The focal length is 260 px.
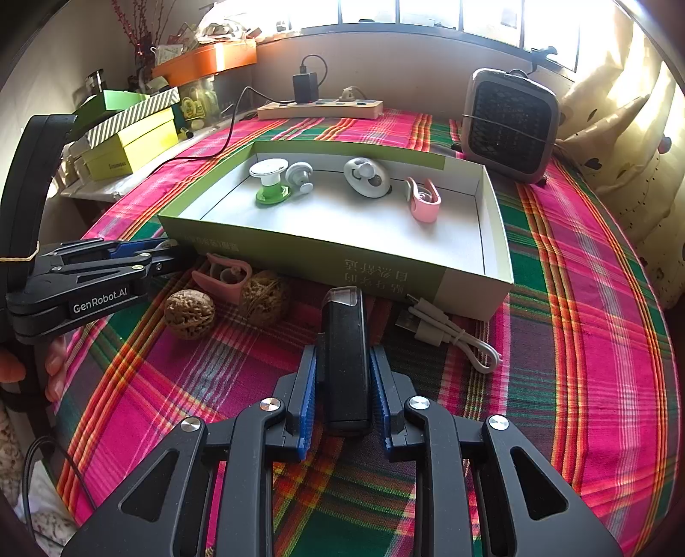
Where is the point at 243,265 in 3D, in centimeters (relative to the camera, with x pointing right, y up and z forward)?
(-5.8, 1.3, 15.1)

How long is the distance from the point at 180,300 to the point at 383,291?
0.365 feet

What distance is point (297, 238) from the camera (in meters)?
0.134

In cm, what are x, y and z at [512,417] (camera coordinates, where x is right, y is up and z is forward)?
(8.7, -6.6, 10.1)

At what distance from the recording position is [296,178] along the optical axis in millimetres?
221

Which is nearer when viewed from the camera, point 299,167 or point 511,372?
point 511,372

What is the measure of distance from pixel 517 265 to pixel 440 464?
0.168m

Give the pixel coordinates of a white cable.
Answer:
(445, 332)

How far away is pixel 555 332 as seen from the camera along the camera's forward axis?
0.128 metres

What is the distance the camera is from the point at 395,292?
143 millimetres

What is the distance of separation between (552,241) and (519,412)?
17.2cm

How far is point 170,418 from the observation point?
0.350 ft

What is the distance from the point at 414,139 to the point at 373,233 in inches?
9.29

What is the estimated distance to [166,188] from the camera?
0.278 meters

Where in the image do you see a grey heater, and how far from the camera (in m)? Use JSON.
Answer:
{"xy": [510, 124], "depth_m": 0.210}

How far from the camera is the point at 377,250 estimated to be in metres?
0.124

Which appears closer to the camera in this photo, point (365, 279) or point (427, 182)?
point (365, 279)

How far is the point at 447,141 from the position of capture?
1.100ft

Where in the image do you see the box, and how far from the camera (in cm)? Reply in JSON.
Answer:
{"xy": [300, 253], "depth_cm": 14.2}

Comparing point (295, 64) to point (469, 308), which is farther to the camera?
point (295, 64)
